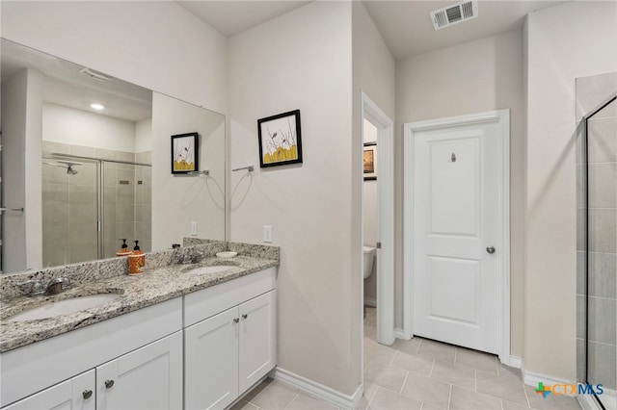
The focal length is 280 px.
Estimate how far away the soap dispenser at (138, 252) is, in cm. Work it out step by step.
Endpoints: (134, 240), (144, 266)
Real span ≈ 16.9 cm
Apparent span = √((144 - 134)² + (266 - 240)²) = 28 px
Depth = focal length · real span / apparent span = 280 · 16.9 / 28 = 169.0 cm
